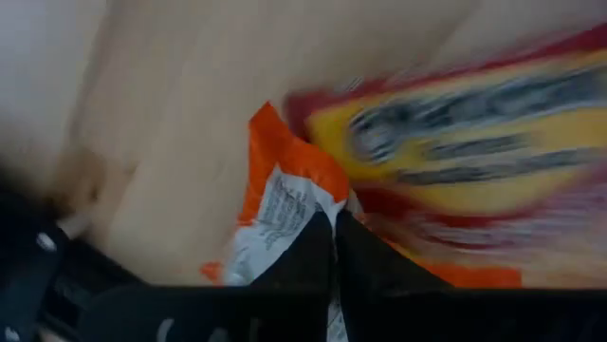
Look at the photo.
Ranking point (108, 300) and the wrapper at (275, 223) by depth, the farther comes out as the wrapper at (275, 223).
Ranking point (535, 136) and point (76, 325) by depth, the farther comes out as point (76, 325).
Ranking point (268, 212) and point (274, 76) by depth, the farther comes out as point (274, 76).
